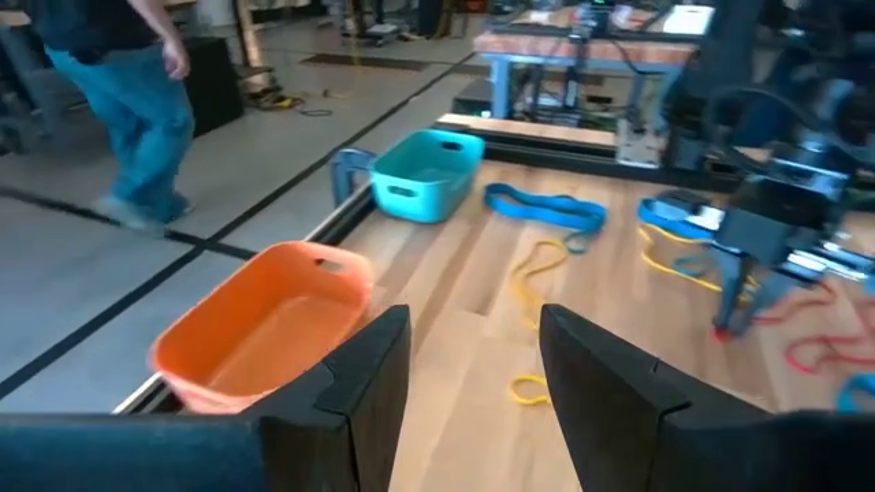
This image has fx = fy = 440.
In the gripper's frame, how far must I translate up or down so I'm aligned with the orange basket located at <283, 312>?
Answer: 13.1 cm down
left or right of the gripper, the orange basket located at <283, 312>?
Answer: left
